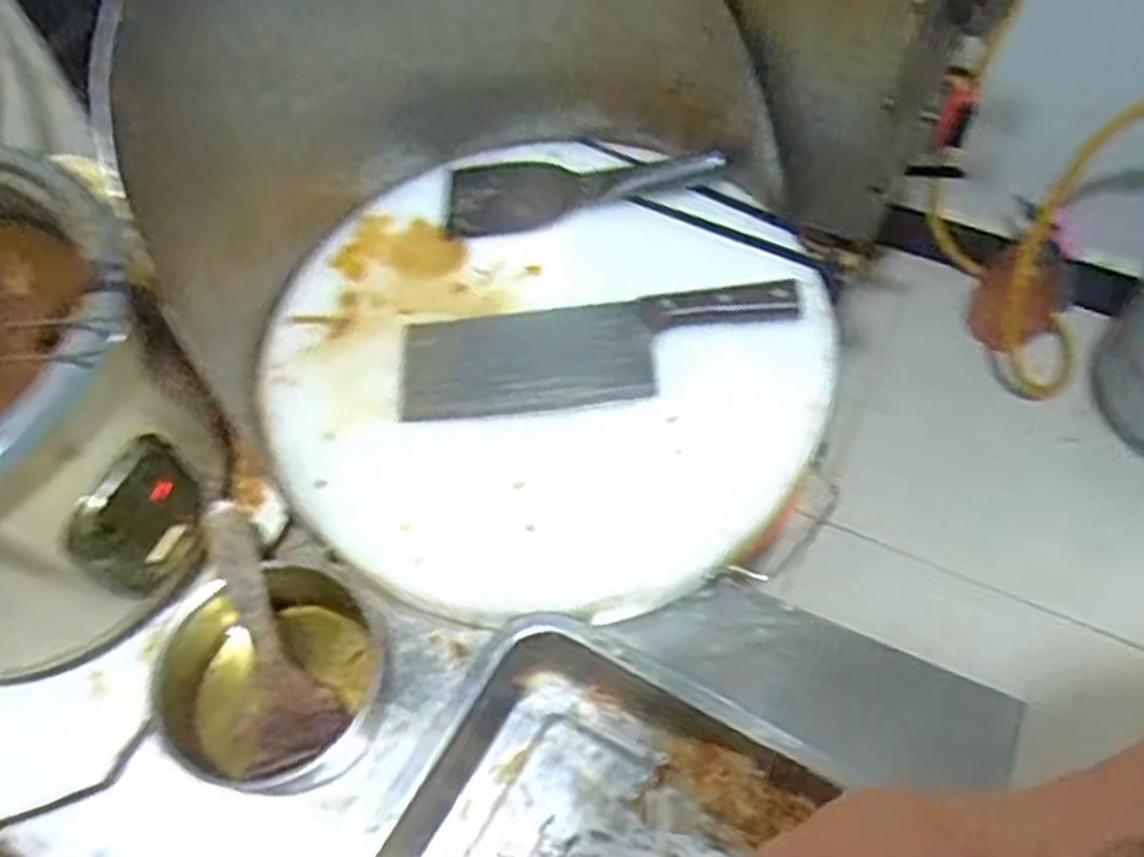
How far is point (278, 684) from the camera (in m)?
0.590
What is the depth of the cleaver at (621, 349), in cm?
69.2
